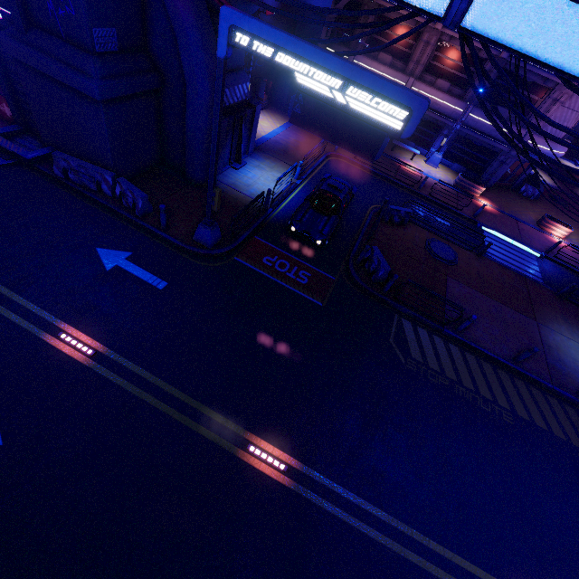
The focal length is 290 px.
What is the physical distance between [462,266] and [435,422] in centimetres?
986

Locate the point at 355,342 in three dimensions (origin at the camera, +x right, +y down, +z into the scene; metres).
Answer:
(2.54, 2.02, 11.05)

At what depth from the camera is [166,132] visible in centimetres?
1332

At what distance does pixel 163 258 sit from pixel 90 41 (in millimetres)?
7241

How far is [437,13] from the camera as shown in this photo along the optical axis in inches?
278

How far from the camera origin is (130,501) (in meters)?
6.50

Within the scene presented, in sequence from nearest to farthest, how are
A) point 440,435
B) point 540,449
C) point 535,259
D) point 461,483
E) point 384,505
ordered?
point 384,505 → point 461,483 → point 440,435 → point 540,449 → point 535,259

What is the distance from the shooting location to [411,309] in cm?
1278

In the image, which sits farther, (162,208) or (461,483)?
(162,208)

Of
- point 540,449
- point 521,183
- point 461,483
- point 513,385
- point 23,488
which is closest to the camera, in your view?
point 23,488

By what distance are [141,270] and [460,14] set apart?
11.5m

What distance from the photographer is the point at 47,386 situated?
7430 mm

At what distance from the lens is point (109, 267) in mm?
10148

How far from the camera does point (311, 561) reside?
6703 mm

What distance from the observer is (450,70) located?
22.2 meters

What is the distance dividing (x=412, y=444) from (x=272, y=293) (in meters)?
6.94

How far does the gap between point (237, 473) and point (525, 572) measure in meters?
8.18

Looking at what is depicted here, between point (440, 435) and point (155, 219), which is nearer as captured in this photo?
point (440, 435)

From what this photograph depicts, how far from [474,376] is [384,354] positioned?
3933 mm

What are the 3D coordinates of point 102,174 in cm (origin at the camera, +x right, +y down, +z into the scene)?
(-745, -460, 1154)

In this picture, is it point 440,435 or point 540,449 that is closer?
point 440,435

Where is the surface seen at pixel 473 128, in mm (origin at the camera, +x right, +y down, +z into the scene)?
(14716, -12908, 23141)

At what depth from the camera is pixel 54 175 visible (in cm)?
1198
